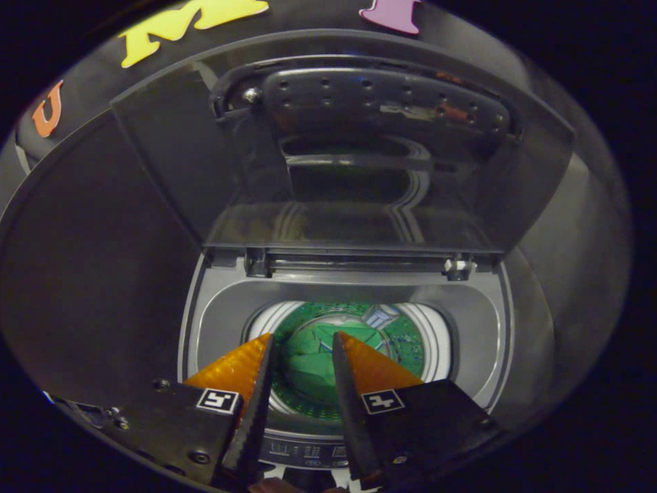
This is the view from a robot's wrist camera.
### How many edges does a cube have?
12 edges

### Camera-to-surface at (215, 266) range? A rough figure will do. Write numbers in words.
Two hundred twenty-four millimetres

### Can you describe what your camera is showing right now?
A grey top-loading machine with its dark see-through lid raised and something green inside the drum, seen past two orange and black gripper fingers, with colourful letters on the dark surface behind.

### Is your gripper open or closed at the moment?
My gripper is open.

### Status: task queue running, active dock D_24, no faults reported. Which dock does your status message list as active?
D_24

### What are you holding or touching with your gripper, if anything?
Nothing that I can see

